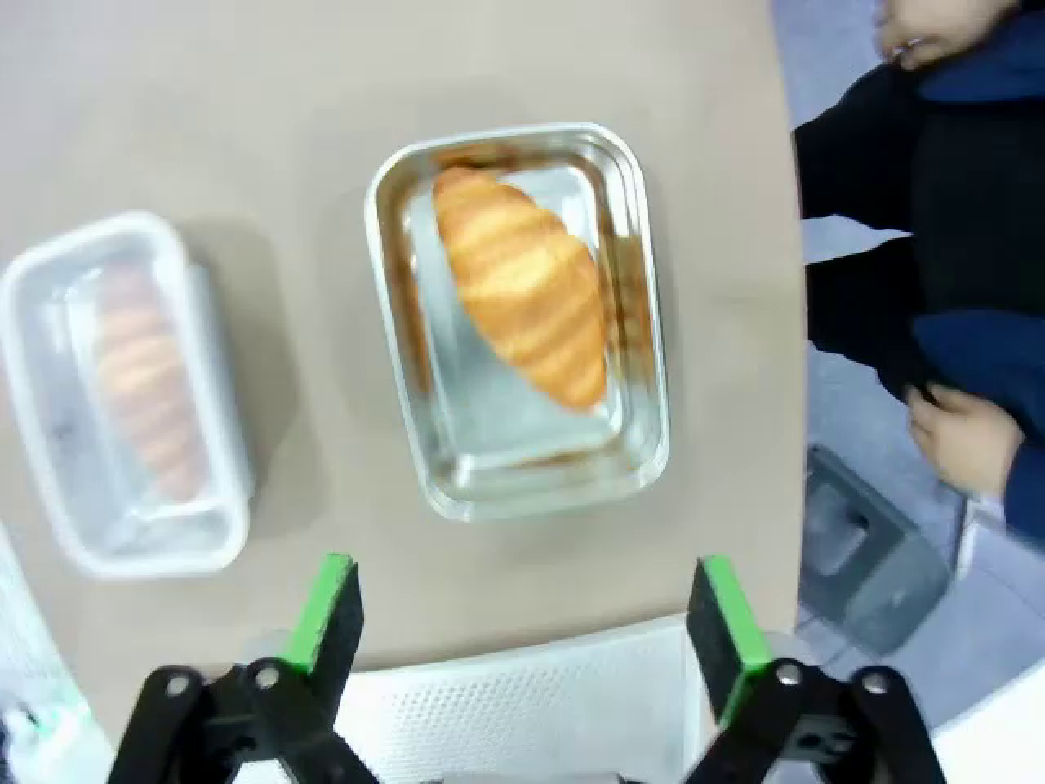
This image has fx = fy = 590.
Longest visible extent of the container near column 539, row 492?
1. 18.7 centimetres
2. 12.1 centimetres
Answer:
1.
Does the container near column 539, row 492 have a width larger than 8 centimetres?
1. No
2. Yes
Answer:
2.
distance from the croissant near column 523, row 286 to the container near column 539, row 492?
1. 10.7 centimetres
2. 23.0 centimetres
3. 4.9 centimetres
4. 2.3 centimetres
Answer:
1.
